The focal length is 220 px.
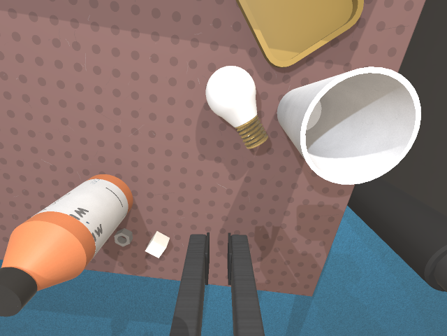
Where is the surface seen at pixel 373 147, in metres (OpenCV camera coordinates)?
(0.107, -0.015, 0.157)

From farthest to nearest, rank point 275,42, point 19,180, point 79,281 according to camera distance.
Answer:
1. point 79,281
2. point 19,180
3. point 275,42

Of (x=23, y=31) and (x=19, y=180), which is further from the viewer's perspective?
(x=19, y=180)

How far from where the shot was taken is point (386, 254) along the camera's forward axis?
4.001 ft

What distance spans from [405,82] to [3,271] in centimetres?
27.5

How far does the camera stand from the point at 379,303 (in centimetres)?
134.7

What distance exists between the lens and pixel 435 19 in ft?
1.912

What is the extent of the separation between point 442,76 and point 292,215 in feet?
1.957

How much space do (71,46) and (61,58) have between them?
0.63 inches

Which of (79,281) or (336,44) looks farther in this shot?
(79,281)

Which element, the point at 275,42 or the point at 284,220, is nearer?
the point at 275,42

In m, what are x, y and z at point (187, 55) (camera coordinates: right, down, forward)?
(-0.036, -0.113, 0.221)

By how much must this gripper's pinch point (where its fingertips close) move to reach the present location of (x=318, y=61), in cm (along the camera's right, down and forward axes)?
(9.9, -14.7, 10.9)

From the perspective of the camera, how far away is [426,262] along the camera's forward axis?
0.938ft

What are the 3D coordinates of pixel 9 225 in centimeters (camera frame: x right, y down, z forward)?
(-28.6, 7.7, 29.3)

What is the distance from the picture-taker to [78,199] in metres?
0.208

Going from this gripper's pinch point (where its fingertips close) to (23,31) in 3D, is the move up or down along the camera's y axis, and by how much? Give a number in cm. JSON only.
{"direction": "up", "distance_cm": 17.3}

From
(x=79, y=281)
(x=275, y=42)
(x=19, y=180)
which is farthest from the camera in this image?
(x=79, y=281)

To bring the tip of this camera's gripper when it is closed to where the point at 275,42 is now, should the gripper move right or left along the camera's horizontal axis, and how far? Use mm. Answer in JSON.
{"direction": "right", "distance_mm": 53}

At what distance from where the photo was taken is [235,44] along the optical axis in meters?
0.217

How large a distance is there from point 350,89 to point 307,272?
257 mm

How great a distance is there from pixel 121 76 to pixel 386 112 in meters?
0.237

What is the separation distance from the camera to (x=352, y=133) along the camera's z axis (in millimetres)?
182

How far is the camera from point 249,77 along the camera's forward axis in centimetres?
19.5

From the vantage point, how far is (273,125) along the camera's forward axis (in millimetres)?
244

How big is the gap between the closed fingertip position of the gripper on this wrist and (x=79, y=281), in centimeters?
160.6

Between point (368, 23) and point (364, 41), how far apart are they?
0.58 inches
